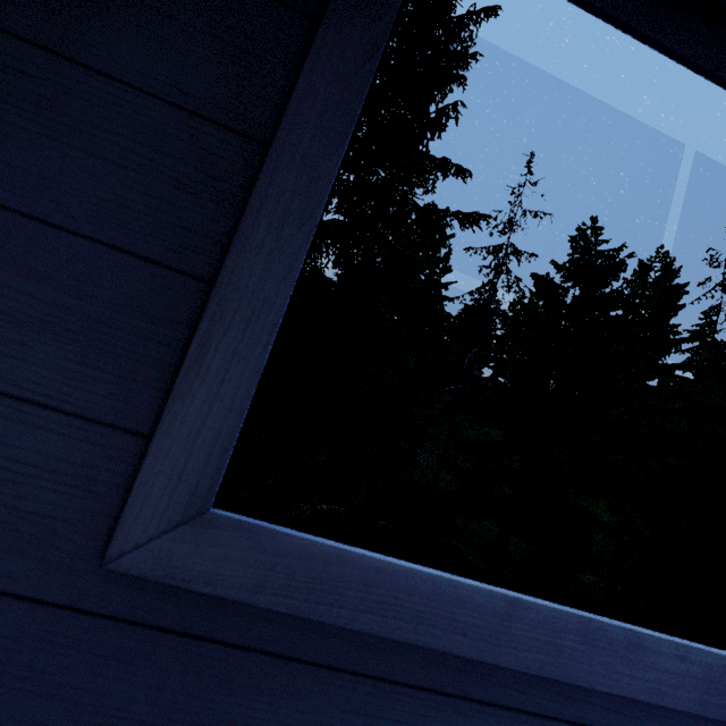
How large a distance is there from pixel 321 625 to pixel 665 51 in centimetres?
112

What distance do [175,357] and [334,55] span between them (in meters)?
0.50

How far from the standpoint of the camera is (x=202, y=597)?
47 cm

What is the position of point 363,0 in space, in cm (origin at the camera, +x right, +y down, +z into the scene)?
(0, -55, 55)

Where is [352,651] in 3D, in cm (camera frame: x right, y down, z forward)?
(-1, 40, 50)

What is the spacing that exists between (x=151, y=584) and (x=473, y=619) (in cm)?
44

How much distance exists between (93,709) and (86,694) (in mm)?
20

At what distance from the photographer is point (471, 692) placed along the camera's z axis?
0.53 meters

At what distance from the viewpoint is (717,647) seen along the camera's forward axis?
6.32 metres

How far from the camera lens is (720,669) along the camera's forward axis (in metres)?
0.58

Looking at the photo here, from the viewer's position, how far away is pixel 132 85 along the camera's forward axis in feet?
1.64

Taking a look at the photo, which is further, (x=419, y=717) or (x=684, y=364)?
(x=684, y=364)

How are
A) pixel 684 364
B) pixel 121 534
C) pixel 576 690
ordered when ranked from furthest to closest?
pixel 684 364, pixel 576 690, pixel 121 534

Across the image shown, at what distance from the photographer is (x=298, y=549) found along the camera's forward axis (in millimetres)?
479

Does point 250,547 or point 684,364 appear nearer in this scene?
point 250,547

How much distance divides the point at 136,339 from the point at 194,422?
0.45 ft

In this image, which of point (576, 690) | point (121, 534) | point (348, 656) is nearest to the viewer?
point (121, 534)

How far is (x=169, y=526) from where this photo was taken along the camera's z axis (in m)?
0.45

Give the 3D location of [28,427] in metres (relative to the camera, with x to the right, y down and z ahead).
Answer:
(-0.41, 0.08, 0.45)

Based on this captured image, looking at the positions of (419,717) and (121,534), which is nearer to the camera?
(121,534)

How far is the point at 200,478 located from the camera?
0.46 m

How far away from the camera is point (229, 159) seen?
518 mm

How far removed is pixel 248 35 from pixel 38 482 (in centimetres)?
68
